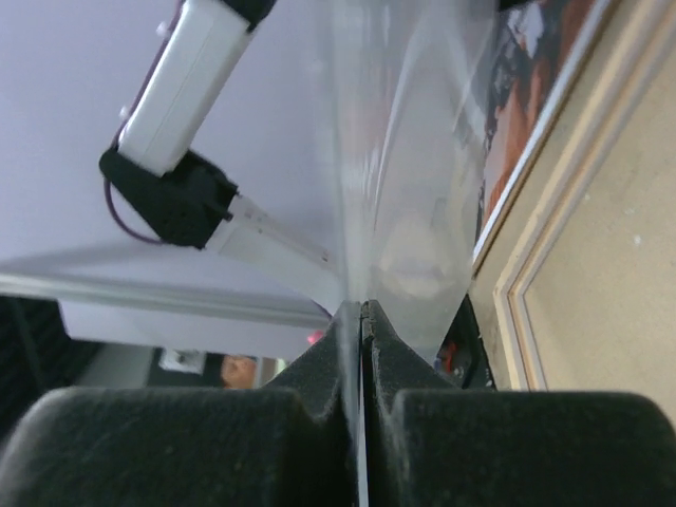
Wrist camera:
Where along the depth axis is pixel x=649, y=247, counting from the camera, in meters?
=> 0.254 meters
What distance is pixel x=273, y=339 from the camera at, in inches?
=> 39.0 inches
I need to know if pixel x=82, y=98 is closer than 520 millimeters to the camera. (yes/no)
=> no
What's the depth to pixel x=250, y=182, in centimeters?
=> 83.2 centimeters
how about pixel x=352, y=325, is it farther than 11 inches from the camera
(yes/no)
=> no
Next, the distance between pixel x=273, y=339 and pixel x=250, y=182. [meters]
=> 0.350 meters
